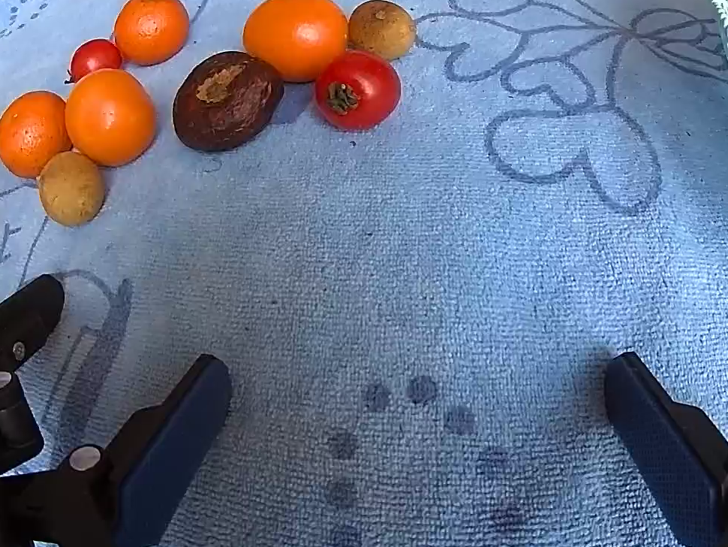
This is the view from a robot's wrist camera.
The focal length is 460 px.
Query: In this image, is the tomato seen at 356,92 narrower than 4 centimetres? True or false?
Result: True
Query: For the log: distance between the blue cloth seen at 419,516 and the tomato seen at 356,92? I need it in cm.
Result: 12.1 centimetres
